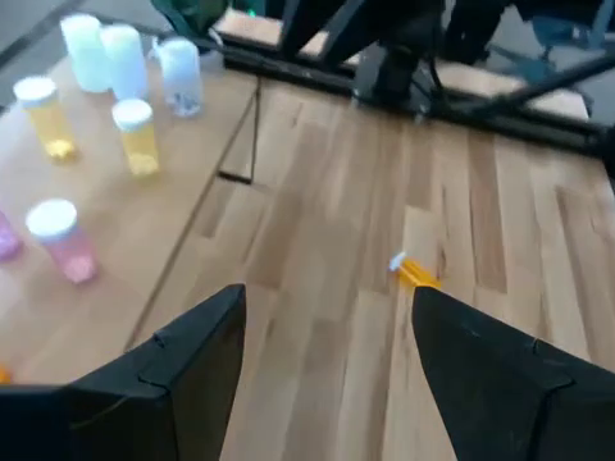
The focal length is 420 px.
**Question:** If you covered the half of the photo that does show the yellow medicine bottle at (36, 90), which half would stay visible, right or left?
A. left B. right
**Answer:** B. right

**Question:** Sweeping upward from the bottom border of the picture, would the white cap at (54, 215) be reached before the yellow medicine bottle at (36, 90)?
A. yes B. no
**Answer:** A. yes

